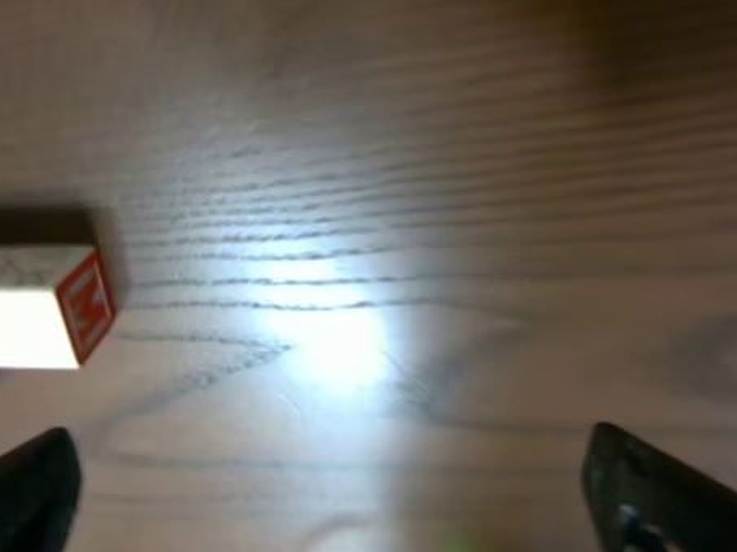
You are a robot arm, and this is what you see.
Point <366, 259> lies at roughly seven inches from the camera.
Point <211, 546> appears at a camera distance of ten inches.
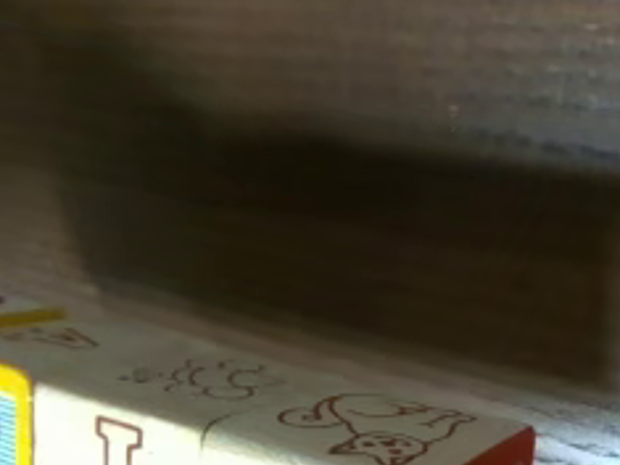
Point <270, 223> lies at roughly six inches from the camera.
Point <368, 249> appears at a camera distance of six inches.
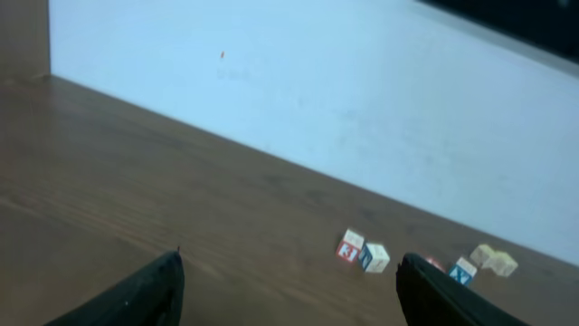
Point <250, 180> lies at roughly twenty-one inches from the camera.
Point <388, 290> appears at a camera distance of sixteen inches.
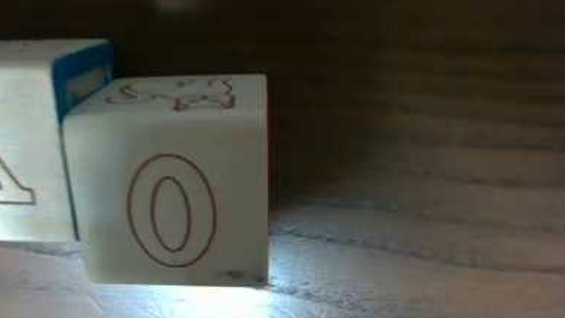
Point <156, 156> lies at roughly three inches from the camera.
Point <252, 231> appears at a camera distance of three inches.
